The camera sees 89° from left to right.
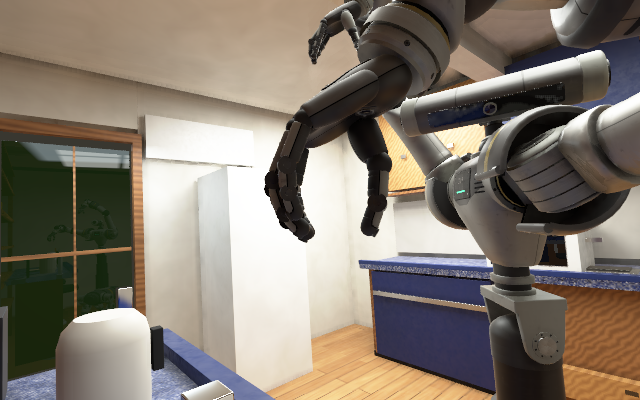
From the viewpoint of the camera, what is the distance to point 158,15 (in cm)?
200.3

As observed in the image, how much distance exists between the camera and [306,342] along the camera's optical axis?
2.964 meters

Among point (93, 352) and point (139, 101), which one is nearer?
point (93, 352)

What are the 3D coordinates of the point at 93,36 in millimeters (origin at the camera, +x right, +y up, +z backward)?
(-1511, 1091, -2171)

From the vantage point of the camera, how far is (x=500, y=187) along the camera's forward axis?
0.557 metres

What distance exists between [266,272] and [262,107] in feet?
6.196

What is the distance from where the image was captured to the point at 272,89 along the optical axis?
3.191m

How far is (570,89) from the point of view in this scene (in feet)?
1.814

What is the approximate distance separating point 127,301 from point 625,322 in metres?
2.553

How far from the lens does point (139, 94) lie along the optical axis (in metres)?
2.846

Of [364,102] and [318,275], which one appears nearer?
[364,102]

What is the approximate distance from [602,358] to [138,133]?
370.7 cm

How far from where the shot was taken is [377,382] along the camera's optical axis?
2.698m

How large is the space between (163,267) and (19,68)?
1.799 m

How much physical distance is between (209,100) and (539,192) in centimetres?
329.0

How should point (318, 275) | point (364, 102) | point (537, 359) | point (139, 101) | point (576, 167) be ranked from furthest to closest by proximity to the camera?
1. point (318, 275)
2. point (139, 101)
3. point (537, 359)
4. point (576, 167)
5. point (364, 102)

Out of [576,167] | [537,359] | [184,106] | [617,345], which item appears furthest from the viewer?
[184,106]

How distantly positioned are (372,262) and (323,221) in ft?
3.573

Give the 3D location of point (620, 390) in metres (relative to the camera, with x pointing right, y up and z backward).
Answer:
(1.713, -1.086, -1.855)

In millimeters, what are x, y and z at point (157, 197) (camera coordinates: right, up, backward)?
(-1429, 22, -2861)

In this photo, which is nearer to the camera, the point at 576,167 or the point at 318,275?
the point at 576,167

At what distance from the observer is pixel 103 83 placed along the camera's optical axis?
8.776 ft

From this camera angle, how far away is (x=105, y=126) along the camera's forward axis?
2.681m
